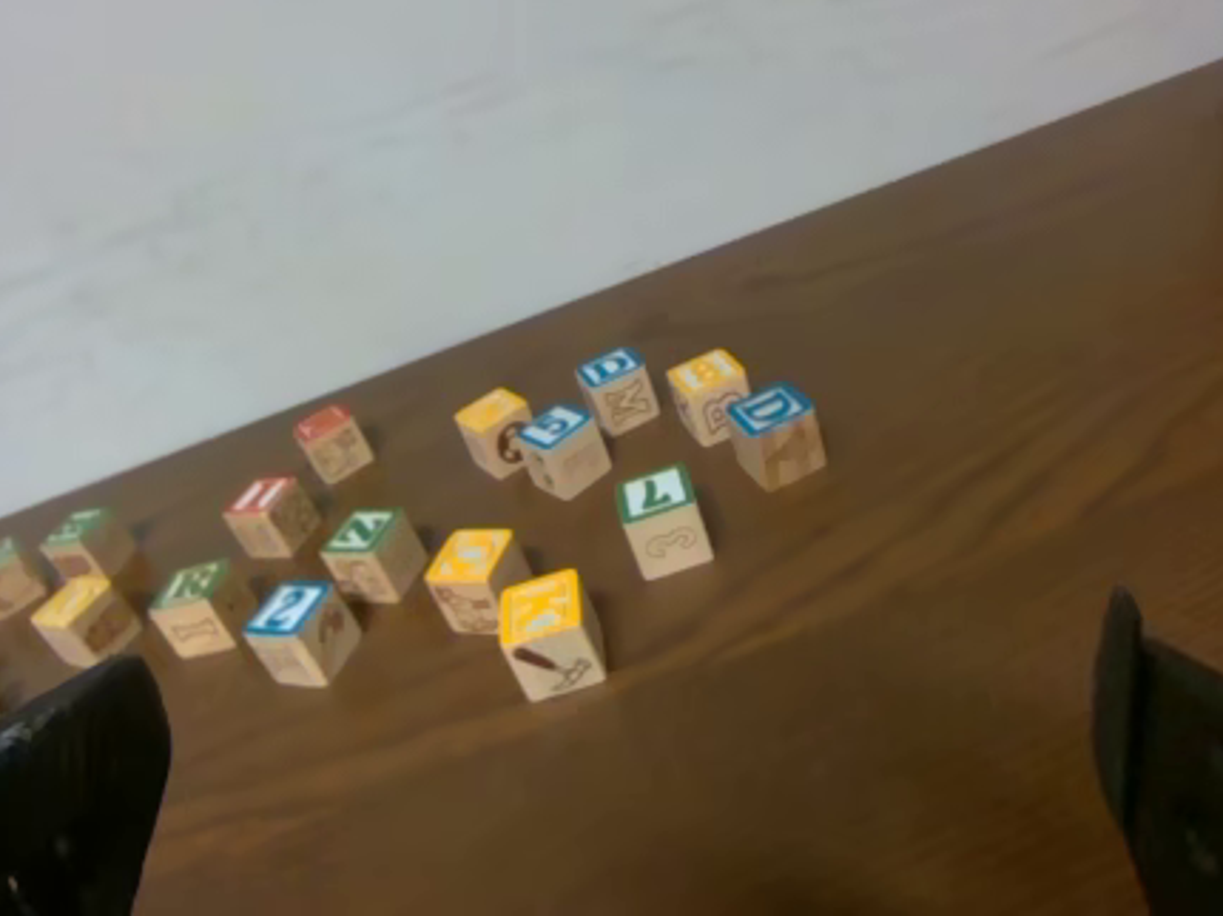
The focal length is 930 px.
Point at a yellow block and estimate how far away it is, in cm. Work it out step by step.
Location: (538, 601)
Edge pixels: (503, 618), (579, 595)
Size in pixels = √((579 - 503)² + (618 - 595)²) = 79 px
Physical size ≈ 2.9 cm
Depth = focal length · physical size / size in pixels = 930 · 2.9 / 79 = 34.1 cm
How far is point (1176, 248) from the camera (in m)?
0.457
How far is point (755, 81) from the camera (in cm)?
59.3
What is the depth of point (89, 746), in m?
0.079
